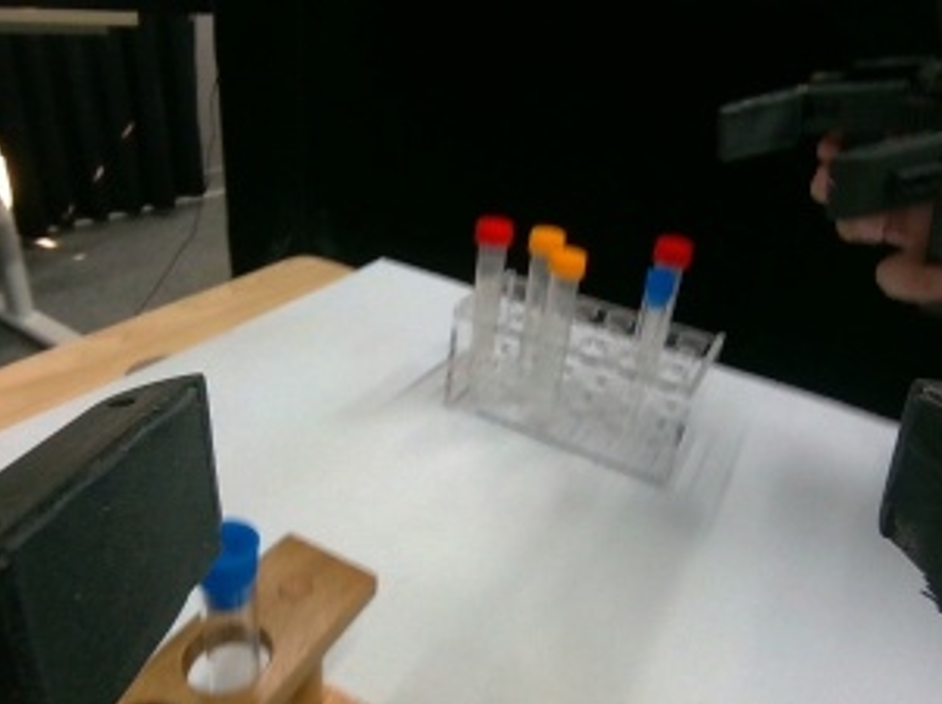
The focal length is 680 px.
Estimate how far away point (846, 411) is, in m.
0.519
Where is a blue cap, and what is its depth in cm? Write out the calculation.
Position in the image: (230, 580)
Edge pixels: (220, 607), (244, 522)
Size in pixels = √((244 - 220)² + (607 - 522)²) = 88 px
Real size ≈ 2.1 cm
Distance from the camera = focal length · real size / size in pixels = 680 · 2.1 / 88 = 16.2 cm
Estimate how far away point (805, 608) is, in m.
0.339
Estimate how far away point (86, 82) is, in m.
2.028
